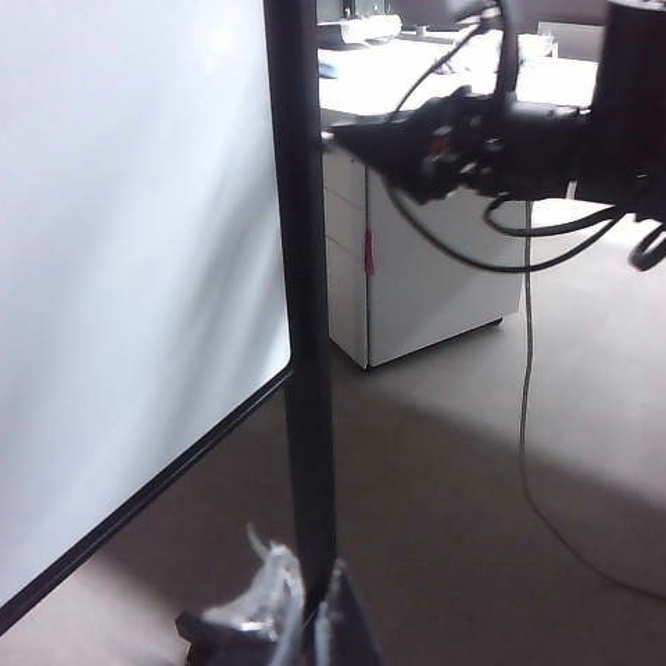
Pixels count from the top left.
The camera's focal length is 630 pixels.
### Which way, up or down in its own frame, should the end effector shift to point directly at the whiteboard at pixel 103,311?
down

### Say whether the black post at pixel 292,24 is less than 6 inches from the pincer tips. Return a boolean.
false

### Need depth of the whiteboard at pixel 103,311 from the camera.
13.4 inches

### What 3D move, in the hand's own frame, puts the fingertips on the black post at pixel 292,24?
1.8 inches to the left; 2.3 inches up; 14.9 inches forward

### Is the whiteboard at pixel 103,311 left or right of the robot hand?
left

